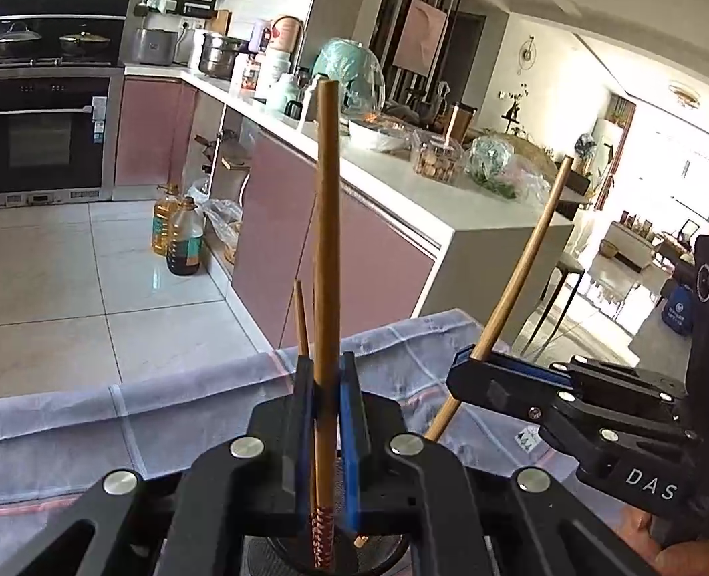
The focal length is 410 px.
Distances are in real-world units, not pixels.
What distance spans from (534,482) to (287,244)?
1.126 meters

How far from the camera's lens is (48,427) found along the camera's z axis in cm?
24.9

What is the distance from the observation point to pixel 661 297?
11.027ft

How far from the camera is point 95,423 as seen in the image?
27.5 centimetres

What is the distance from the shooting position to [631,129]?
528.3cm

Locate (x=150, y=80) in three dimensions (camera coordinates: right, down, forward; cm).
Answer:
(-105.0, -107.1, 174.8)

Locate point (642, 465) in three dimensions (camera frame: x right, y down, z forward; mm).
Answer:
(95, 59, 100)

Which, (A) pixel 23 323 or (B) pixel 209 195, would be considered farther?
(B) pixel 209 195

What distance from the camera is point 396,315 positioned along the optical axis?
0.832 meters

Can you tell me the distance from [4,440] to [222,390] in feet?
0.678

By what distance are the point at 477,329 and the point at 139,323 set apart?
124.8 cm

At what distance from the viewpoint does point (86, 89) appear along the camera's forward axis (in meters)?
1.569

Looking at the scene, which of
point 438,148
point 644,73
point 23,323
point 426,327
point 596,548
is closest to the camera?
point 596,548

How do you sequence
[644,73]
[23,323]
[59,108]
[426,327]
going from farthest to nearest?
1. [644,73]
2. [59,108]
3. [23,323]
4. [426,327]

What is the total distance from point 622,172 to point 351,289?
6.468 m

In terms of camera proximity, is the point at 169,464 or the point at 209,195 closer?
the point at 169,464

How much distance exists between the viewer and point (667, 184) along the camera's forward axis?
459.8 cm

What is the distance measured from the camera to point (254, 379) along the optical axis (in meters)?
0.377

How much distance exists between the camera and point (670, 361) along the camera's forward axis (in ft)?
8.740

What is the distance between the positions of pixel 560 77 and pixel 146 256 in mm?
5465

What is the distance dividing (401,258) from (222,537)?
2.496 feet

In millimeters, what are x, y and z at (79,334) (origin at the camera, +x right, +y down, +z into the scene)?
(-957, 180, 1209)

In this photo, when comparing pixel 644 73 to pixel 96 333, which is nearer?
pixel 96 333
